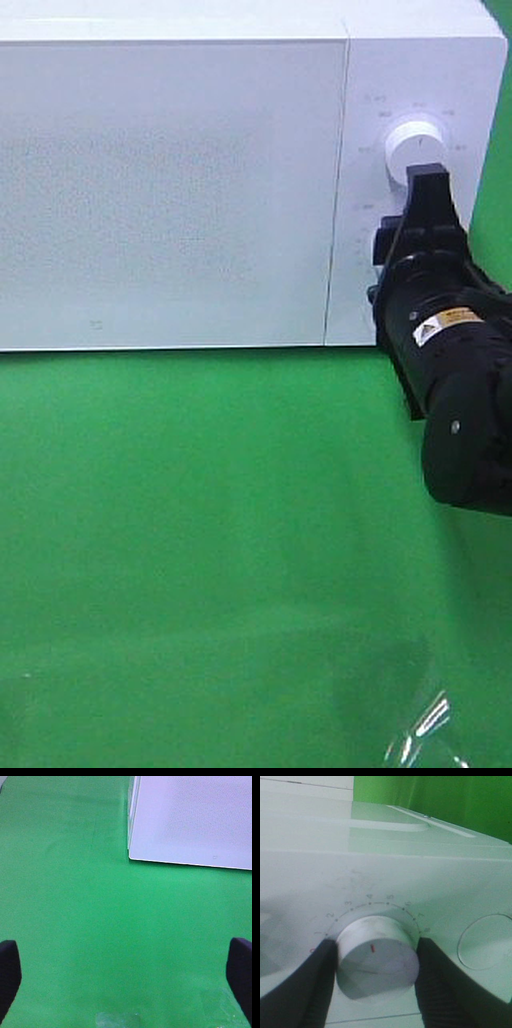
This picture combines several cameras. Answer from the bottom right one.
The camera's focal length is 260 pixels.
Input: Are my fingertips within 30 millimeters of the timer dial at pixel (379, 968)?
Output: yes
